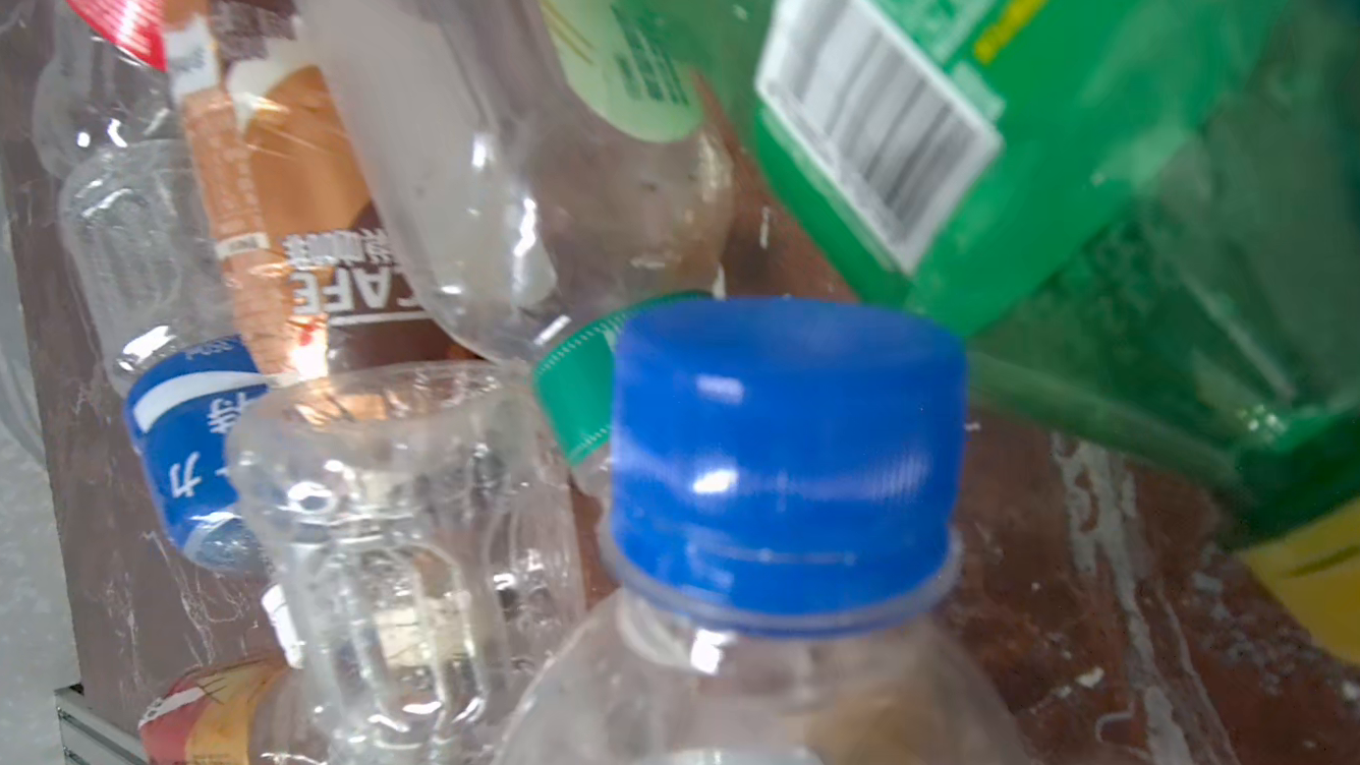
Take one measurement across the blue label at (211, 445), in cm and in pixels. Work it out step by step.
Actual size ≈ 5.0 cm
Opposite edges: (179, 354), (240, 527)
Size in the image = sqrt((240 - 179)^2 + (527 - 354)^2) = 183 px
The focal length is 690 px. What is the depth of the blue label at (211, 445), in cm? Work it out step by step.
Depth = focal length * actual size / size in the image = 690 * 5.0 / 183 = 18.9 cm
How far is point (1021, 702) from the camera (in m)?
0.132
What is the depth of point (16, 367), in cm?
52.7
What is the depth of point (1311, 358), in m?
0.070
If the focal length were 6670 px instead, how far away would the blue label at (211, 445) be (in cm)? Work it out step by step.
Depth = focal length * actual size / size in the image = 6670 * 5.0 / 183 = 182.2 cm
